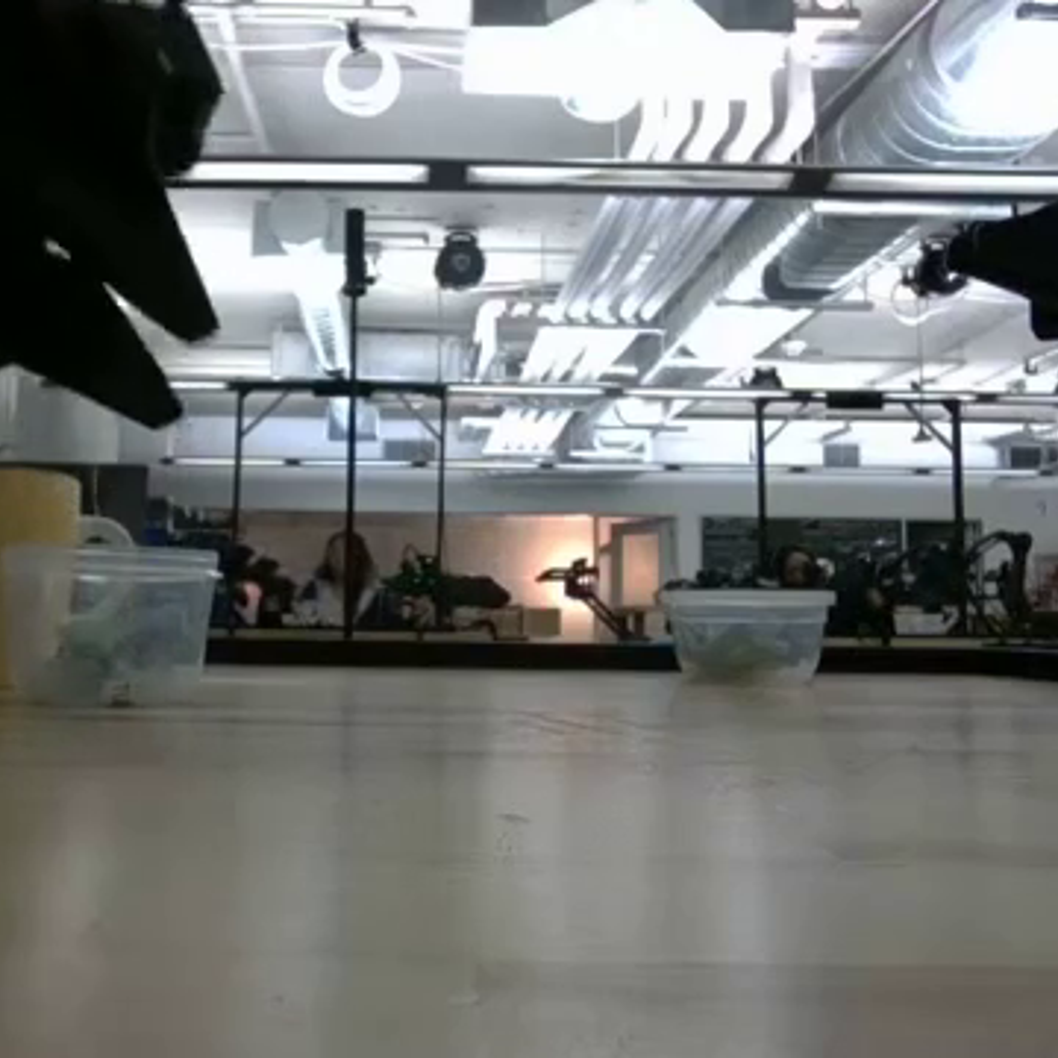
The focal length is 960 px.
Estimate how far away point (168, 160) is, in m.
0.351
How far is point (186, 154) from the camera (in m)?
0.353
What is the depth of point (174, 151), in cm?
34.8
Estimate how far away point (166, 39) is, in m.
0.315
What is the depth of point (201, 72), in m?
0.317
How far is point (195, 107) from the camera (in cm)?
33.3
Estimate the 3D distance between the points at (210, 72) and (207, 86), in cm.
1.2
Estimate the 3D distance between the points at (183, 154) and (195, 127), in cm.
1.1
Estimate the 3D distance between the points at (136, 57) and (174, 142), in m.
0.089
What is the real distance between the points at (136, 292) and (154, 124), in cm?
10.6
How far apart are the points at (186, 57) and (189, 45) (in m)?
0.006
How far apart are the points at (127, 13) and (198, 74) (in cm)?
5.8
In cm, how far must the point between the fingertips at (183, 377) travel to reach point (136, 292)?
3.3
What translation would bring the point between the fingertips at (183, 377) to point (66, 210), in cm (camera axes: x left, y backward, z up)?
2.2, 3.9, 3.7
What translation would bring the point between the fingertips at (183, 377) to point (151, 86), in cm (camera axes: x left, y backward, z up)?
0.4, 2.1, 7.8
